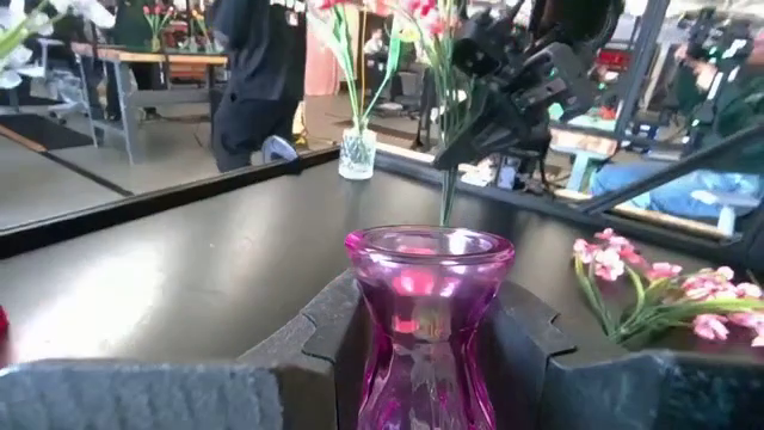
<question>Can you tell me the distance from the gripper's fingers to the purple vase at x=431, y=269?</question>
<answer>Estimated at 31 mm.</answer>
